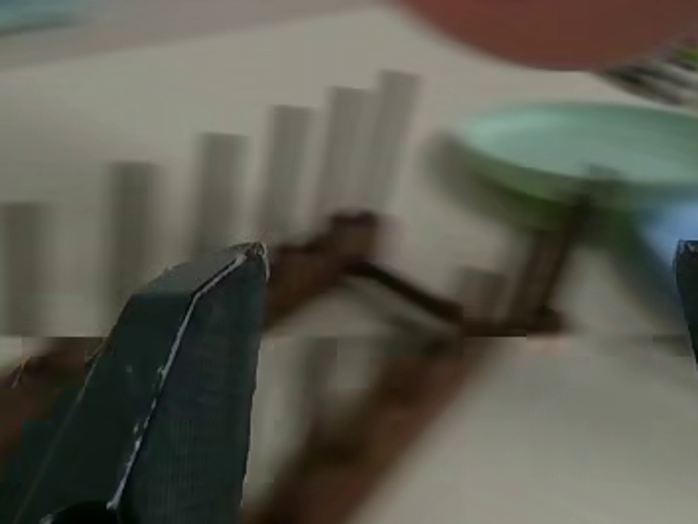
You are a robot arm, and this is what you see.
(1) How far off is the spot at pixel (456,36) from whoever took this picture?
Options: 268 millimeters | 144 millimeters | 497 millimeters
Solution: 268 millimeters
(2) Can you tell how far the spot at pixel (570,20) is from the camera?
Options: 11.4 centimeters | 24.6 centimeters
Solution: 24.6 centimeters
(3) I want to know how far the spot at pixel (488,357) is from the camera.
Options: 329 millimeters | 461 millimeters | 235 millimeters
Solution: 329 millimeters
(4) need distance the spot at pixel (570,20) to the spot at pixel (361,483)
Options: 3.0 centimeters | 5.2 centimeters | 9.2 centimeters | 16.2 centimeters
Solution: 16.2 centimeters
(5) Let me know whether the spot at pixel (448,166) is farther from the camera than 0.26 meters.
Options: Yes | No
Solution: Yes
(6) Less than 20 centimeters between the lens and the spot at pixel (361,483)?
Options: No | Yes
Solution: No
